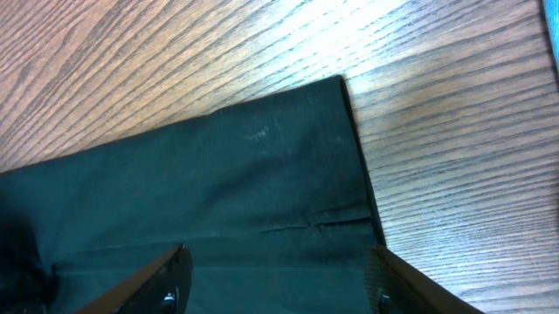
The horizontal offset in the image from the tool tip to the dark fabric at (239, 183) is 30mm left.
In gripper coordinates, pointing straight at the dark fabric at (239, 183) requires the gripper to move down.
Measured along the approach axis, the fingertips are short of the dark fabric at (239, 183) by 120mm.
